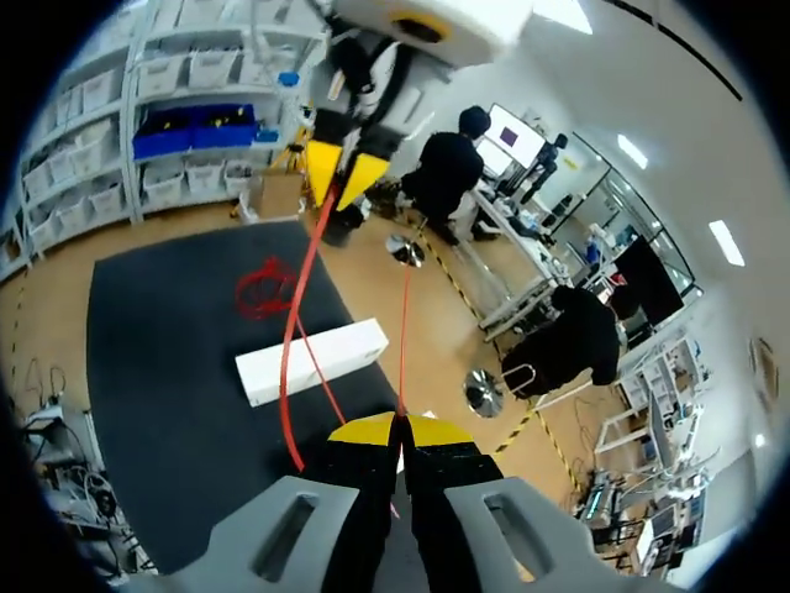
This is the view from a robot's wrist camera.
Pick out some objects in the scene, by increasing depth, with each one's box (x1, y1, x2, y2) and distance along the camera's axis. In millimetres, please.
1. white rectangular box: [236, 319, 389, 406], 440 mm
2. blue storage bin: [193, 104, 256, 148], 989 mm
3. white storage bin: [186, 159, 223, 194], 1245 mm
4. white storage bin: [223, 161, 252, 196], 1488 mm
5. computer monitor: [485, 104, 546, 168], 1790 mm
6. computer monitor: [476, 138, 512, 177], 2034 mm

